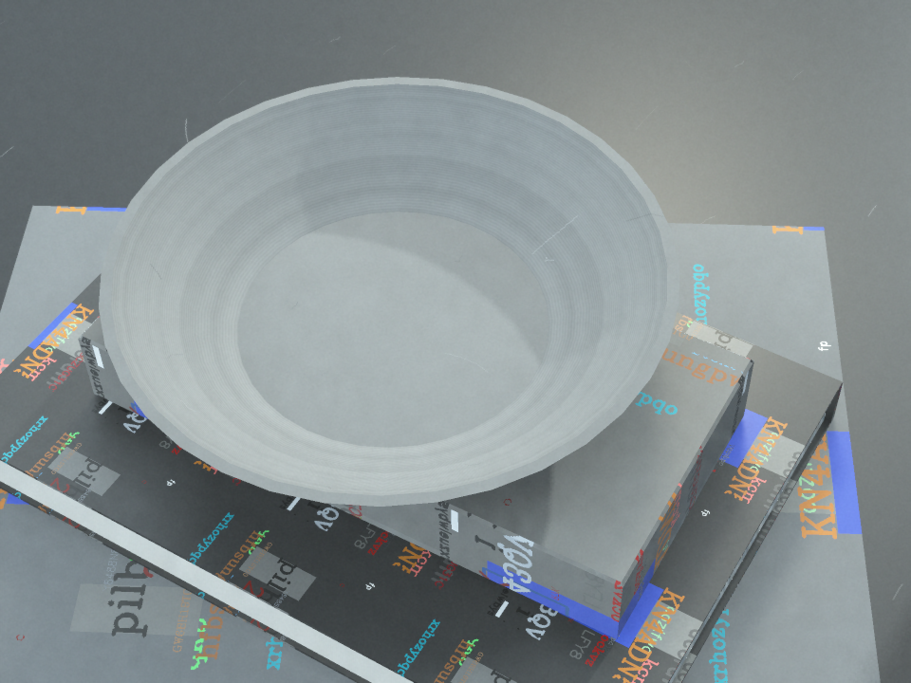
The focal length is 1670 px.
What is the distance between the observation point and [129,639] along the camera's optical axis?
42.9 centimetres

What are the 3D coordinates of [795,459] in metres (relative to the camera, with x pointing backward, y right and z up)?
(-0.441, 0.090, -0.031)

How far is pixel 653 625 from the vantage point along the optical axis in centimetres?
40.9

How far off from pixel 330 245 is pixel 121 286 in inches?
2.44

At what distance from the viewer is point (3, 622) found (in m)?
0.432

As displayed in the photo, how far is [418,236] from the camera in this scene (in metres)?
0.456

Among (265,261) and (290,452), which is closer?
(290,452)

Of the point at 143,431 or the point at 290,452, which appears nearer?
the point at 290,452

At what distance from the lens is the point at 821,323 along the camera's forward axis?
1.622ft

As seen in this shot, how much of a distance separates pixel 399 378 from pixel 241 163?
7.9 centimetres

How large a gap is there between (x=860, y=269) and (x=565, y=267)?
0.146m

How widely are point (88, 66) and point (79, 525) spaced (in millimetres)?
227

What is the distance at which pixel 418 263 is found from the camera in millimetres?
449

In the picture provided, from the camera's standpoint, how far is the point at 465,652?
0.405 metres

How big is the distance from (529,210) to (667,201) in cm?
12.5

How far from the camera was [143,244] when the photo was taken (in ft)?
1.415

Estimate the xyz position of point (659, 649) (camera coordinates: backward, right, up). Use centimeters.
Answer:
(-40.5, 4.9, -7.5)

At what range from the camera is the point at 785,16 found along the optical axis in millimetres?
630

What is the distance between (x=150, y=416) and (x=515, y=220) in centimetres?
12.0

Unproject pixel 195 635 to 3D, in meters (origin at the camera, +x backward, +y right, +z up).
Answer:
(-0.429, -0.067, -0.076)
